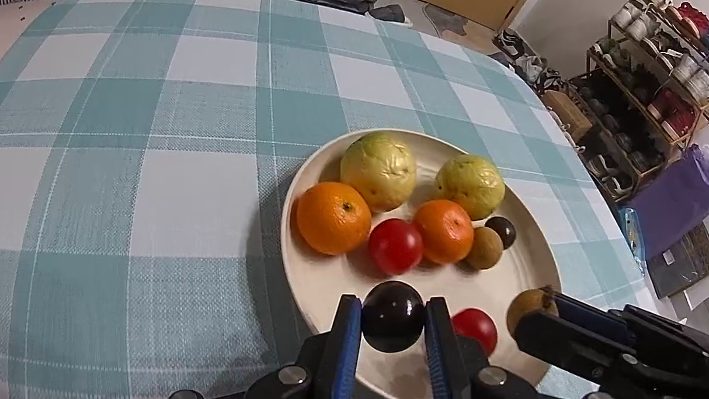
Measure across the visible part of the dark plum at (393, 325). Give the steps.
True span ≈ 2.7 cm
Opposite edges: (393, 280), (393, 353)
Apparent span = 353 − 280 = 73 px
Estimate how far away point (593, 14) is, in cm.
171.9
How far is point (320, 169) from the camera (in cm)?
21.4
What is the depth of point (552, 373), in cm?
22.4
